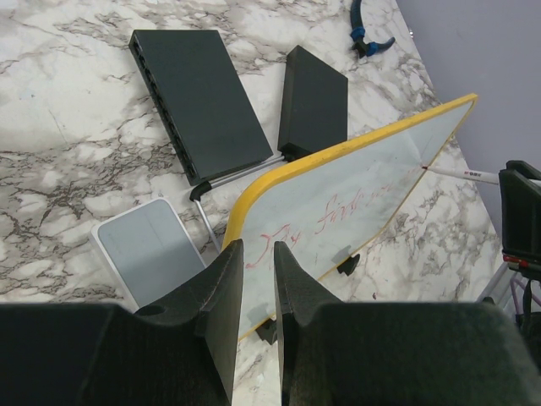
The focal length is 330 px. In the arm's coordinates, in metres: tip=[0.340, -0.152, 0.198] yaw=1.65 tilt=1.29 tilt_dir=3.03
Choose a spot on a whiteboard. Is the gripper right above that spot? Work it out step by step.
Whiteboard: pixel (324, 203)
Where the gripper would land: (151, 289)
Error right in the image ≈ 0.060 m
Error up in the image ≈ 0.041 m
Image right, in the arm's axes = (cos(yaw), sin(yaw)) = (cos(1.65), sin(1.65)) = (-0.079, 0.997)
Image up, in the arm's axes = (-sin(yaw), cos(yaw)) = (-0.997, -0.079)
Move = error right × image right + error up × image up = 0.060 × (-0.079, 0.997) + 0.041 × (-0.997, -0.079) = (-0.046, 0.057) m
Target = tip + move = (0.340, -0.152) + (-0.046, 0.057) = (0.294, -0.095) m
Length of the move = √((-0.046)² + 0.057²) = 0.073 m
Lined up (within 0.02 m)? 0.073 ≥ 0.02, so no
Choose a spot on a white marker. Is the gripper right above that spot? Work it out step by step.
White marker: pixel (472, 175)
Where the gripper would land: (151, 289)
Error right in the image ≈ 0.238 m
Error up in the image ≈ 0.103 m
Image right, in the arm's axes = (cos(yaw), sin(yaw)) = (cos(1.65), sin(1.65)) = (-0.079, 0.997)
Image up, in the arm's axes = (-sin(yaw), cos(yaw)) = (-0.997, -0.079)
Move = error right × image right + error up × image up = 0.238 × (-0.079, 0.997) + 0.103 × (-0.997, -0.079) = (-0.121, 0.229) m
Target = tip + move = (0.340, -0.152) + (-0.121, 0.229) = (0.219, 0.077) m
Length of the move = √((-0.121)² + 0.229²) = 0.259 m
Lined up (within 0.02 m)? 0.259 ≥ 0.02, so no
